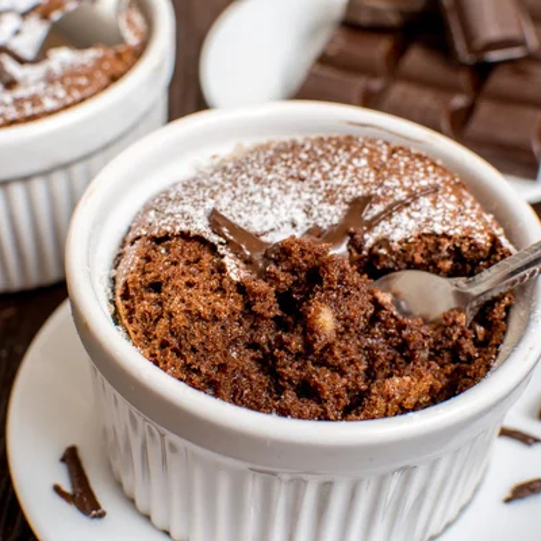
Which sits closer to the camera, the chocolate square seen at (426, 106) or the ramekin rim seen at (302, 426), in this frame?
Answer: ramekin rim
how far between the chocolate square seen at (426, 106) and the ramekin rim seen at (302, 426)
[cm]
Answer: 17.4
